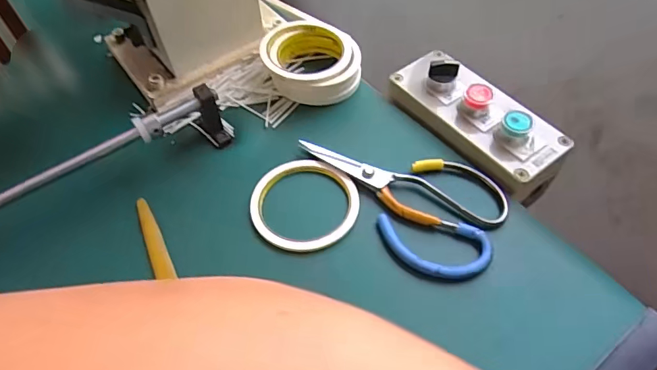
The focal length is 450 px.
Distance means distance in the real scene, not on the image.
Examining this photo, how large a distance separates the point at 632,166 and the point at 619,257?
0.269 meters

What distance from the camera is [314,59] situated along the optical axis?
1.688ft

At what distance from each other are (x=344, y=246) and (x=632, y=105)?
2.413ft

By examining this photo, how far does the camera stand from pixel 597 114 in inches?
35.88

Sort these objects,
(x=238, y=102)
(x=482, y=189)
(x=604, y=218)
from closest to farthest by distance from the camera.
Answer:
(x=482, y=189), (x=238, y=102), (x=604, y=218)

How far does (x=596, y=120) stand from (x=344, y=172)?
29.93 inches

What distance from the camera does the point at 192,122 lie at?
46.1 cm

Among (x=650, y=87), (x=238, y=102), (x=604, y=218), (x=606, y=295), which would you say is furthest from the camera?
(x=604, y=218)

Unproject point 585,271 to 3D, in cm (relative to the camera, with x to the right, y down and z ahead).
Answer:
(20.1, 6.8, 35.4)

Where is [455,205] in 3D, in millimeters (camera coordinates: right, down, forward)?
(107, 17, 382)

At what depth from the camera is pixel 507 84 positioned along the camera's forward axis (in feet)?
3.085

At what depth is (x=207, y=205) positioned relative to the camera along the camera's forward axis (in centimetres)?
39.5

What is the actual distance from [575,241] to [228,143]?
3.317 feet

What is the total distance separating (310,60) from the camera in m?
0.513

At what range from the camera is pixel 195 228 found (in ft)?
1.253

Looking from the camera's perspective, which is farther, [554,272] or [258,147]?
[258,147]

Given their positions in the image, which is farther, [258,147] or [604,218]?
[604,218]

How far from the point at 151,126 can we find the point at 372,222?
0.208 metres

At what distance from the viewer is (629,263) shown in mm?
1047

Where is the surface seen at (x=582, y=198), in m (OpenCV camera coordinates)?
(0.605, 0.032, 1.077)

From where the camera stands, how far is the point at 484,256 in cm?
35.4

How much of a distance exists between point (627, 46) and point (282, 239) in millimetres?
737

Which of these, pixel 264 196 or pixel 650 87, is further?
pixel 650 87
